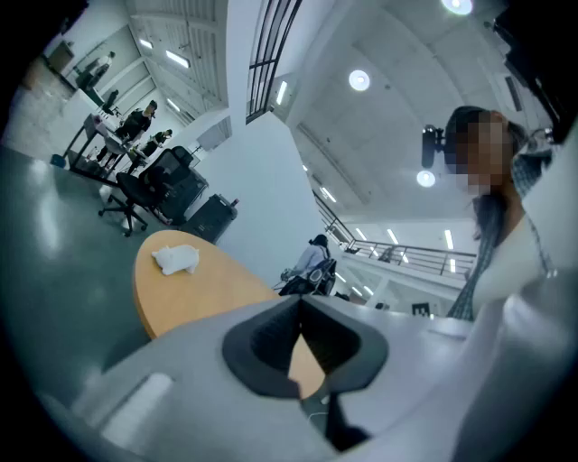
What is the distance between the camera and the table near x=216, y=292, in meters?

~0.420 meters

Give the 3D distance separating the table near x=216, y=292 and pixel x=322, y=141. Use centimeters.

~616.2 centimeters

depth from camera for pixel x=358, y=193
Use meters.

~5.722 meters

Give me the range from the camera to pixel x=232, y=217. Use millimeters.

~2134 millimeters

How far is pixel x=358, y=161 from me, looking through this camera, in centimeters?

~458.3 centimeters

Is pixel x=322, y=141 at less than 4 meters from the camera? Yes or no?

No

